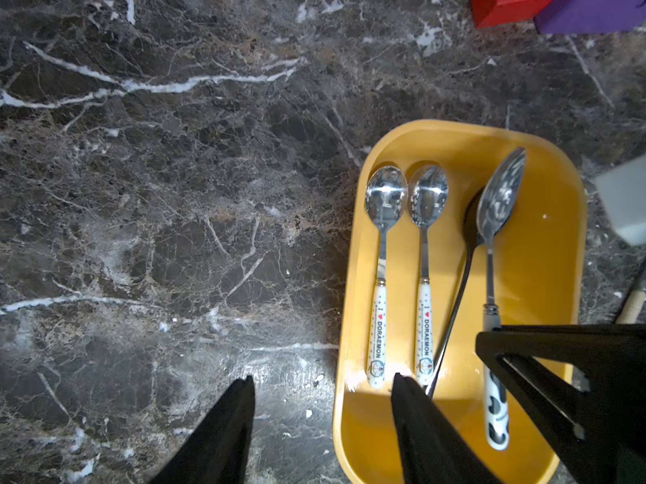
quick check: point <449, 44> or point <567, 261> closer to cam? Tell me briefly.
Going with point <567, 261>.
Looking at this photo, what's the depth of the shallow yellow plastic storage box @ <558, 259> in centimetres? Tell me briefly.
That's 20.5 cm.
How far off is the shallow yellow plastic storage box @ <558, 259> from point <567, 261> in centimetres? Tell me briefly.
They're about 0.7 cm apart.
